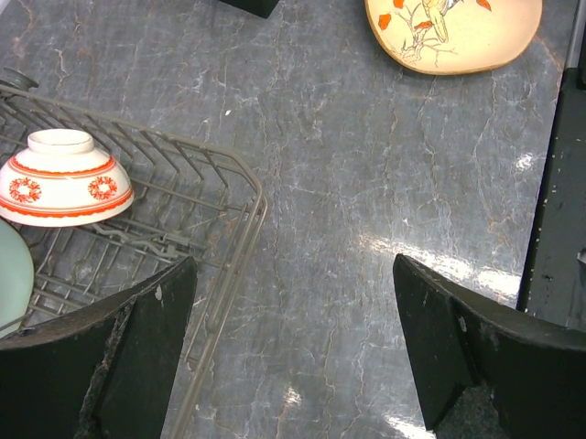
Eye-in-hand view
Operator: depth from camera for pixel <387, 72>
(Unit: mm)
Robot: Approximately 420 millimetres.
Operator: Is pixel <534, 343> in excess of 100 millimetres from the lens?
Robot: No.
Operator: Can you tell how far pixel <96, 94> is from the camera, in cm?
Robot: Approximately 43.2 centimetres.
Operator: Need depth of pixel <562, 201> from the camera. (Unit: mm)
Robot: Approximately 369 millimetres.
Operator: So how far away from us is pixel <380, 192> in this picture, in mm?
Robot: Approximately 382 millimetres.
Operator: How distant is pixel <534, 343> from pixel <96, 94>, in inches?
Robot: Approximately 19.7 inches.
